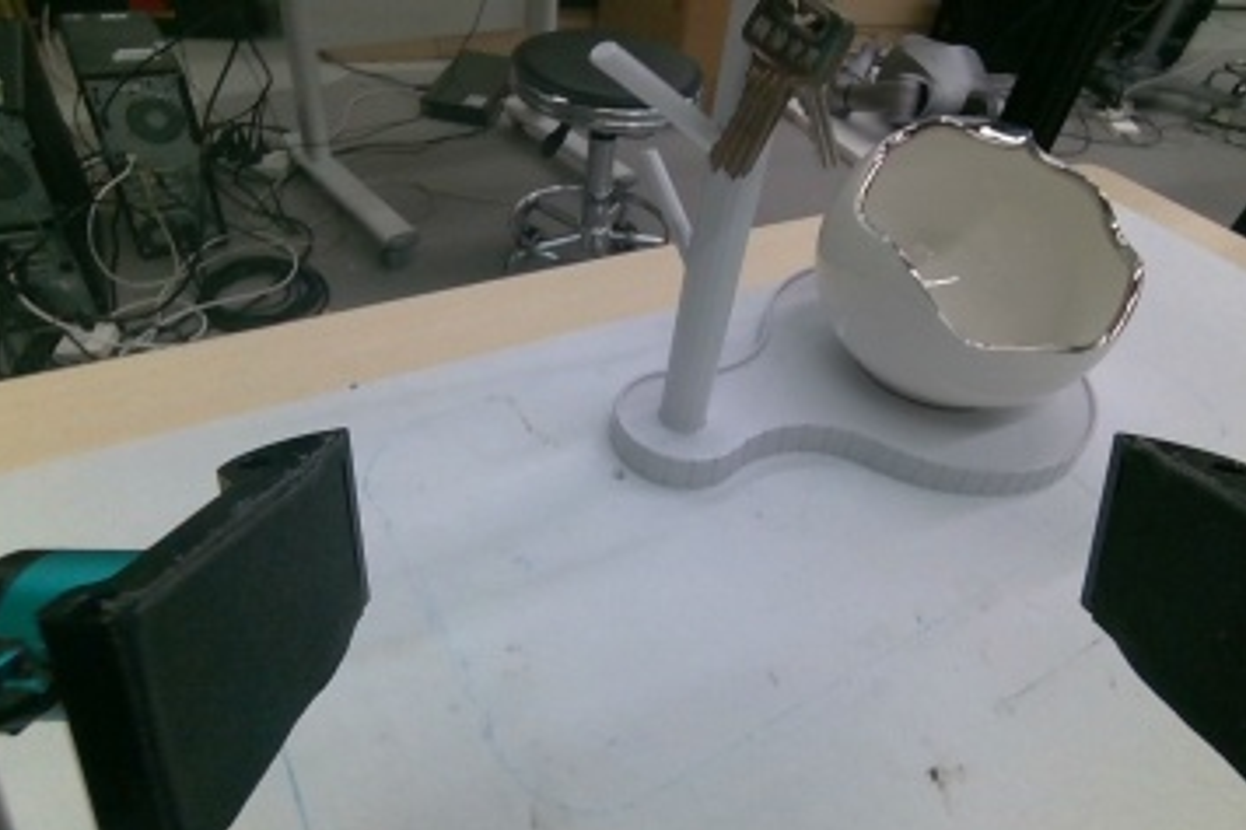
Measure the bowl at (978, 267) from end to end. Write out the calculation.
True size ~ 12.5 cm
Opposite edges: (844, 184), (1098, 359)
Apparent size = sqrt((1098 - 844)**2 + (359 - 184)**2) = 308 px
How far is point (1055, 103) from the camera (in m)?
1.26
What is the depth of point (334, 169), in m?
1.60
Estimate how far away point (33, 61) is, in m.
1.23
